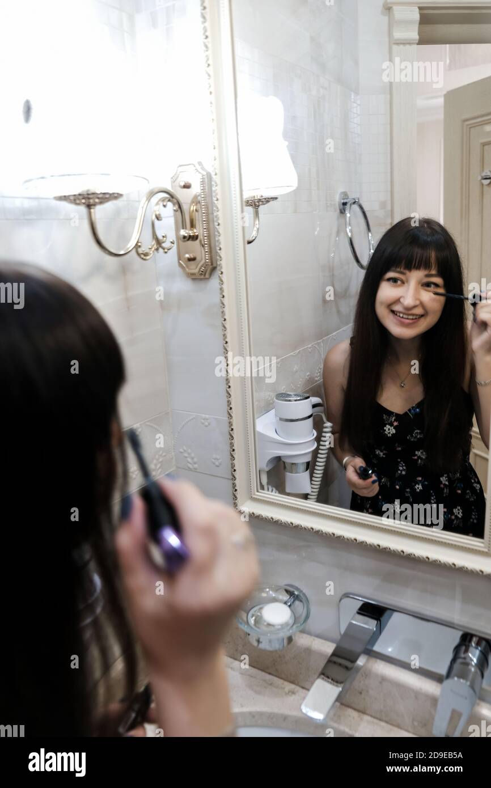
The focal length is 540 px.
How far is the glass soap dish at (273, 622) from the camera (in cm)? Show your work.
Edges: (298, 587), (251, 643)
Actual span ≈ 10.2 cm
Span in pixels = √((298 − 251)² + (643 − 587)²) = 73 px
Depth = focal length × actual span / span in pixels = 540 × 10.2 / 73 = 75.5 cm
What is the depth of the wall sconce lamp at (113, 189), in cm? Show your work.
Edges: (24, 189), (211, 176)
Actual span ≈ 27.4 cm
Span in pixels = √((211 − 24)² + (189 − 176)²) = 187 px
Depth = focal length × actual span / span in pixels = 540 × 27.4 / 187 = 79.1 cm
